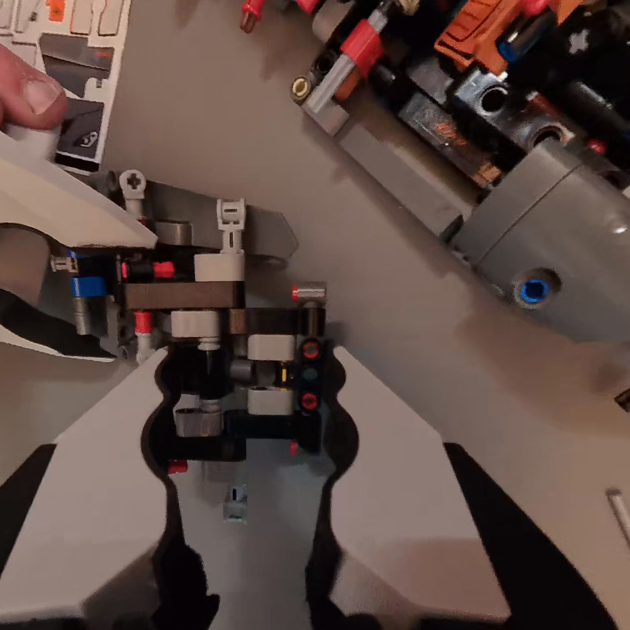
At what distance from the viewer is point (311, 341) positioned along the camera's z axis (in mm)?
129

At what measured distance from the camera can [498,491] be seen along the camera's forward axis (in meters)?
0.082

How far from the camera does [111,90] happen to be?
0.667 ft

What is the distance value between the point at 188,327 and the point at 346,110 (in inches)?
3.47

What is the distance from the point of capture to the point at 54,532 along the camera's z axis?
61 mm

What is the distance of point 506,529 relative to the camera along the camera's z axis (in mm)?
74

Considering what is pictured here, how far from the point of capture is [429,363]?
14.5 cm

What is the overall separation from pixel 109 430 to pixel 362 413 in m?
0.057

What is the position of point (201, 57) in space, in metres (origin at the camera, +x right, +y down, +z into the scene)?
(-0.046, -0.096, 0.185)

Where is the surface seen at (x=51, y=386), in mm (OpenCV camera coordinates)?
(-142, 40, 212)

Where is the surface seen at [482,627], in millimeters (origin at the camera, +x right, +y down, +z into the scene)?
(23, 43, 57)

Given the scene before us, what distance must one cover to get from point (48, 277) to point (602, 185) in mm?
224

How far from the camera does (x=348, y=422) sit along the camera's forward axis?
9.8 centimetres

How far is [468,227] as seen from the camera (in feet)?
0.342

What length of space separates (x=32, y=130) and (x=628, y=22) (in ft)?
0.539

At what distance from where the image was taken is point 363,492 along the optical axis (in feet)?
0.256
